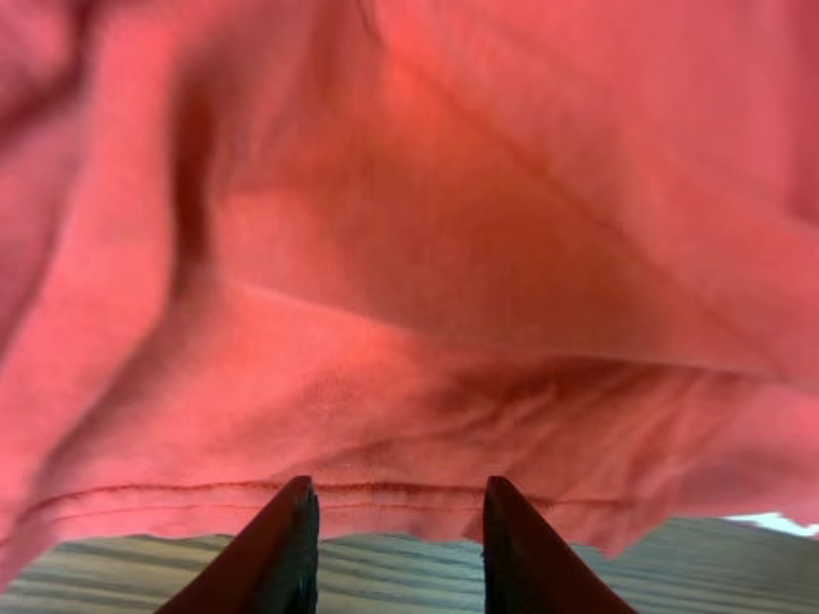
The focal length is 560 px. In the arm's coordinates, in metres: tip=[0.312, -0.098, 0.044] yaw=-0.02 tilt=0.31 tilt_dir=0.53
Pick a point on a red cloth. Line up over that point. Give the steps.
Red cloth: at (398, 248)
Spot straight below the gripper: (349, 382)
Gap right in the image: about 0.012 m
Gap up in the image: about 0.034 m
Image right, in the arm's axes = (cos(yaw), sin(yaw)) = (cos(-0.02), sin(-0.02)) = (1.000, -0.020)
Image up, in the arm's axes = (-sin(yaw), cos(yaw)) = (0.020, 1.000)
Move = gap right * image right + gap up * image up = 0.012 * (1.000, -0.020) + 0.034 * (0.020, 1.000) = (0.013, 0.034) m
New position = tip + move = (0.312, -0.098) + (0.013, 0.034) = (0.325, -0.064) m
Distance to move = sqrt(0.013^2 + 0.034^2) = 0.036 m
Already lined up (within 0.02 m)? 0.036 >= 0.02, so no
